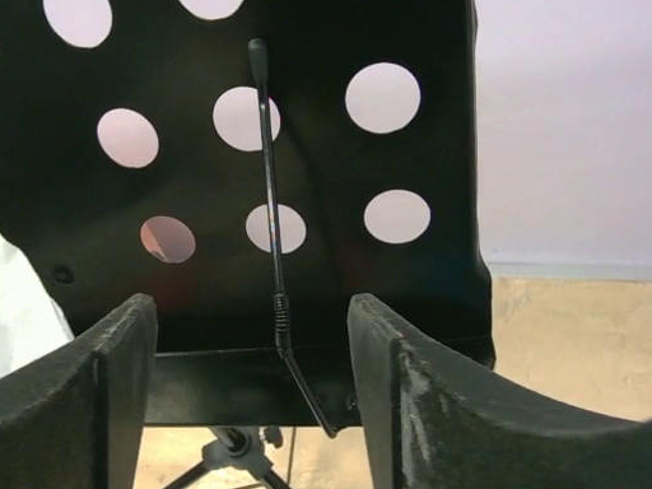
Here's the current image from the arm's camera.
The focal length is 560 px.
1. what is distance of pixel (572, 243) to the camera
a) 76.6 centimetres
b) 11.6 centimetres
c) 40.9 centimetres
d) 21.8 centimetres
a
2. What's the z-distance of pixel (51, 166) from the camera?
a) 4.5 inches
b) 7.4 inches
b
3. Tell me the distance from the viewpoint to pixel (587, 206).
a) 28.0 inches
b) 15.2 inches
a
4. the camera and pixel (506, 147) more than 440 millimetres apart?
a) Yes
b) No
a
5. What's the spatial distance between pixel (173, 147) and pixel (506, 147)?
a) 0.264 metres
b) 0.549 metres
b
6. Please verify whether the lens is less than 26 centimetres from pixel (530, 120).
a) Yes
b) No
b
